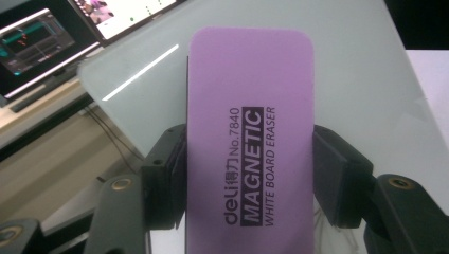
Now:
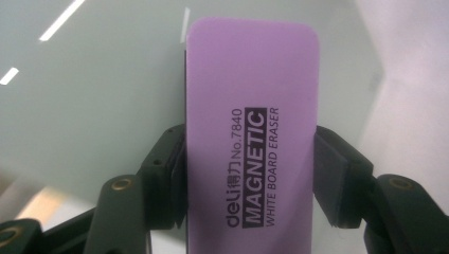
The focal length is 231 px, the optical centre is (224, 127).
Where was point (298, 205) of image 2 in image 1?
moved
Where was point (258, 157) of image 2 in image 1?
moved
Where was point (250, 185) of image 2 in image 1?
moved
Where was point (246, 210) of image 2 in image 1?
moved
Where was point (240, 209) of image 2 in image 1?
moved
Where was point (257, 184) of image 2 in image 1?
moved
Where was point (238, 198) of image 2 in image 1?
moved
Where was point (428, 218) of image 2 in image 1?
on the gripper
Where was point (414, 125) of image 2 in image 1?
out of view
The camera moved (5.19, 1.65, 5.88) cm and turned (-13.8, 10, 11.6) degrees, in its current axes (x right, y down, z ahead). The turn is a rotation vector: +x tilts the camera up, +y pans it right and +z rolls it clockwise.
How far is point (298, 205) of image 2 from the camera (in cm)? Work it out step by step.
Same point in image 1: it moved, so can't triangulate
Depth by eye ≈ 8.1 cm
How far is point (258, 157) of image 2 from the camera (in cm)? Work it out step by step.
Same point in image 1: it moved, so can't triangulate
Depth by eye ≈ 7.9 cm
